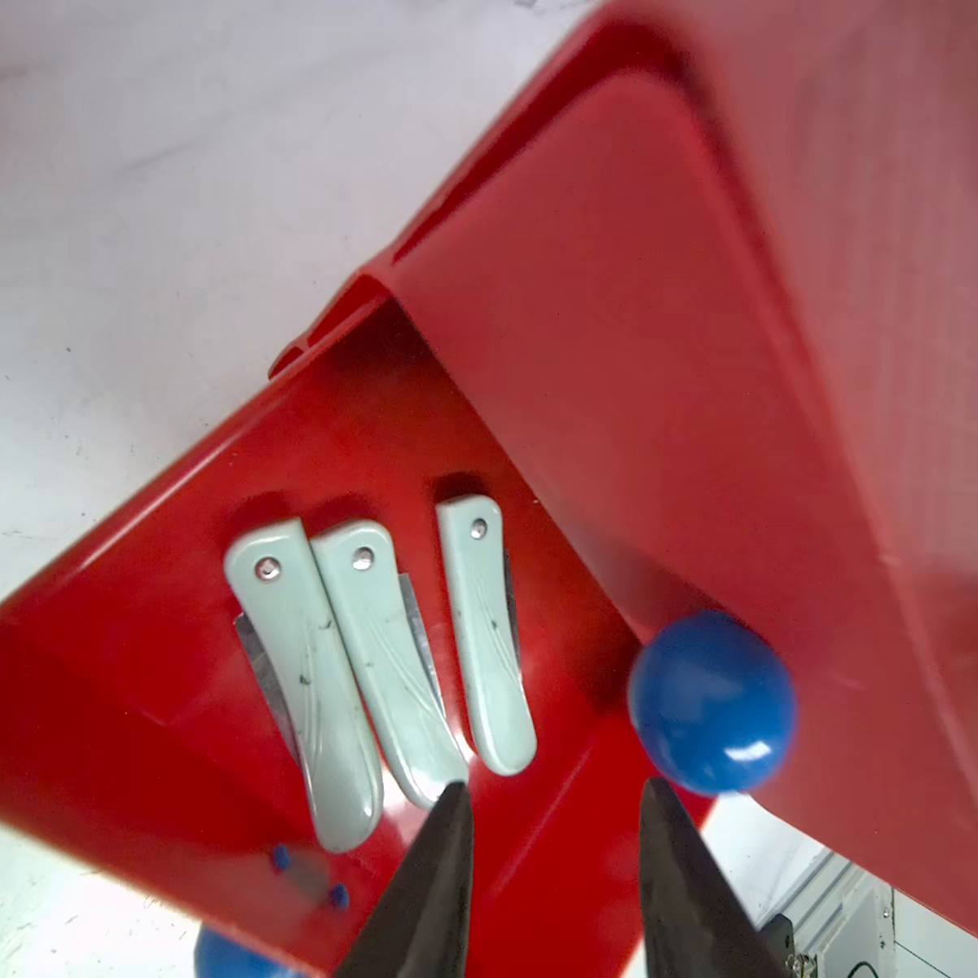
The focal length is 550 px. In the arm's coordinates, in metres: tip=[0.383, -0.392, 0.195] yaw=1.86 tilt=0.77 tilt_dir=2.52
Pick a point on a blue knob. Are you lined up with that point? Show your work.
Blue knob: at (711, 702)
Spot straight below the gripper: (356, 664)
Offset right in the image: about 0.024 m
Offset up in the image: about 0.016 m, ignoring height (the point only appears below the landing spot because of the viewpoint)
Image right, in the arm's axes = (cos(yaw), sin(yaw)) = (cos(1.86), sin(1.86)) = (-0.285, 0.958)
Image up, in the arm's axes = (-sin(yaw), cos(yaw)) = (-0.958, -0.285)
Move = offset right * image right + offset up * image up = 0.024 * (-0.285, 0.958) + 0.016 * (-0.958, -0.285) = (-0.022, 0.018) m
New position = tip + move = (0.383, -0.392) + (-0.022, 0.018) = (0.361, -0.374) m
Length of the move = sqrt((-0.022)^2 + 0.018^2) = 0.028 m
Lined up (within 0.02 m)? 0.028 >= 0.02, so no
